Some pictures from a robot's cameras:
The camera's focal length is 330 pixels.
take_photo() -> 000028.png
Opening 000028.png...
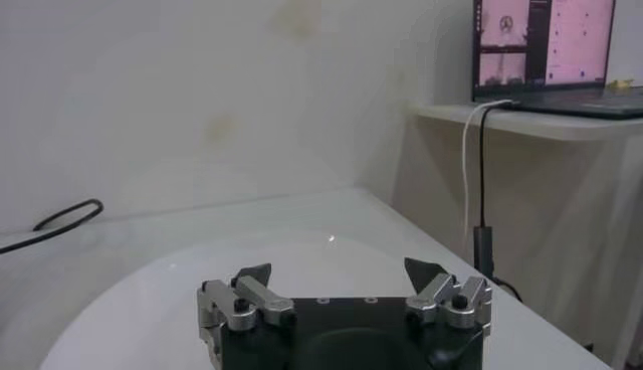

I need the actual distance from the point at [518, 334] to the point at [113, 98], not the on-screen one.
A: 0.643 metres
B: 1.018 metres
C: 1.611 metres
A

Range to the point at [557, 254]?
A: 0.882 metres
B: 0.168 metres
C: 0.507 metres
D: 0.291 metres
A

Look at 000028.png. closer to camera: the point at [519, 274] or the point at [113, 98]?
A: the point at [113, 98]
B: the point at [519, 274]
A

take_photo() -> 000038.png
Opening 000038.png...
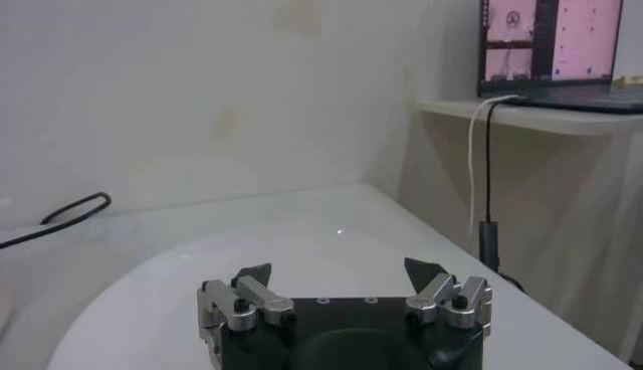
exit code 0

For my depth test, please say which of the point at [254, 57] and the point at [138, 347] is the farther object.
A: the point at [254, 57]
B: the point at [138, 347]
A

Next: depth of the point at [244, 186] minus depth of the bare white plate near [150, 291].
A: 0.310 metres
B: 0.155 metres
A

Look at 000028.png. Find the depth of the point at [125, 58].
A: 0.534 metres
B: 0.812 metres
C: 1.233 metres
A

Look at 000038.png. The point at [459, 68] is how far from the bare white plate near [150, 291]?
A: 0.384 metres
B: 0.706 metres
B

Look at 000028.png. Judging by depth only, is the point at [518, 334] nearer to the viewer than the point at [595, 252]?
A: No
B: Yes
B

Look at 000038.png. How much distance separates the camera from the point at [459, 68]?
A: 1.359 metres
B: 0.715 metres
B

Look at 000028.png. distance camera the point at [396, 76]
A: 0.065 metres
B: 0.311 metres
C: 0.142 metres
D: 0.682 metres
D

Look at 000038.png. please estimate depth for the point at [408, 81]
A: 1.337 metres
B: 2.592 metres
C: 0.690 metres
C

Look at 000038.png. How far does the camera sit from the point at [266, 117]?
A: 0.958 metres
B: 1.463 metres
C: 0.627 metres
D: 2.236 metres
C

